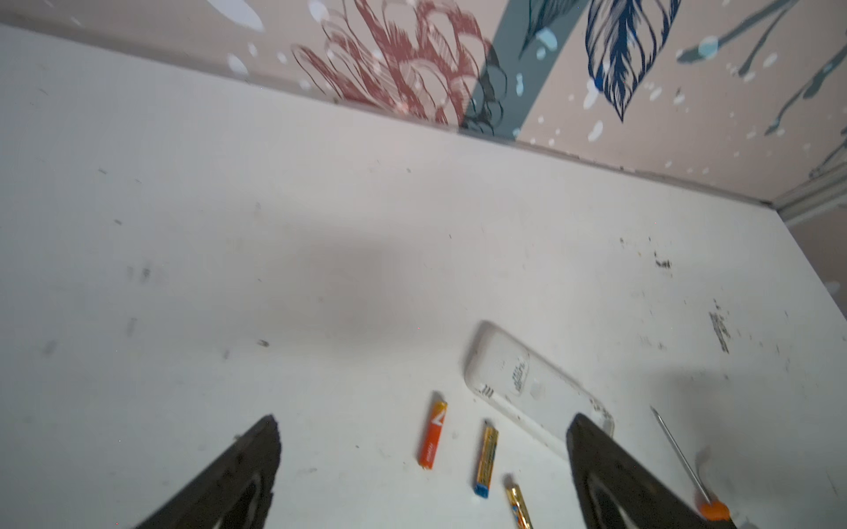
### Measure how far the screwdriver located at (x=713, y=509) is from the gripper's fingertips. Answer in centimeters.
Around 33.6 cm, I'd say.

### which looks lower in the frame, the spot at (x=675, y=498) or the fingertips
In the frame, the spot at (x=675, y=498) appears lower than the fingertips.

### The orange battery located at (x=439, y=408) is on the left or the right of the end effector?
Confirmed: right.

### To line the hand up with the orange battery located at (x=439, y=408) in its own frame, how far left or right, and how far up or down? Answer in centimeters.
Move the gripper 1.6 cm right and 11.0 cm down.

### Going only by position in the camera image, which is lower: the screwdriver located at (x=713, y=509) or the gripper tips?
In the camera image, the screwdriver located at (x=713, y=509) appears lower than the gripper tips.

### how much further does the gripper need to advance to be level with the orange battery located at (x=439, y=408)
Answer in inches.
Roughly 3.7 in ahead of the tips.

